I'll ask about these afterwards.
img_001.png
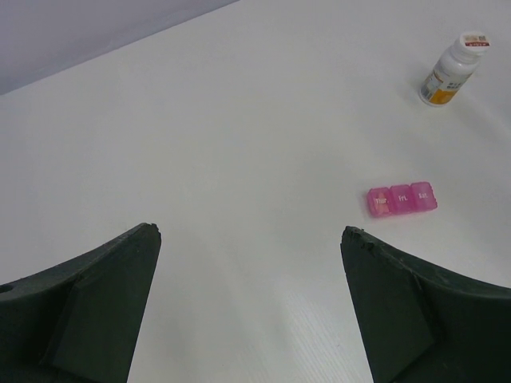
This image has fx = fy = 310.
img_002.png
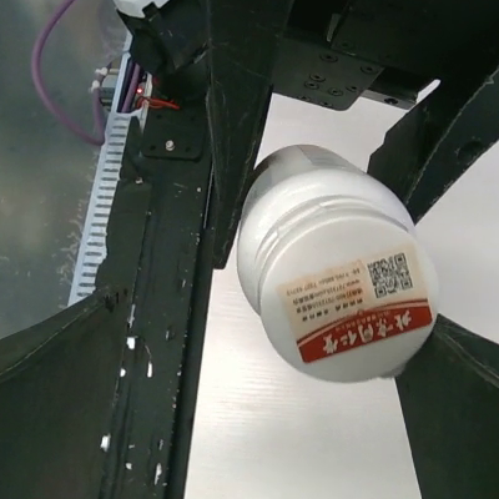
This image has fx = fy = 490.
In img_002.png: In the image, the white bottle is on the right.
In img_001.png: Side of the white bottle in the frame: right.
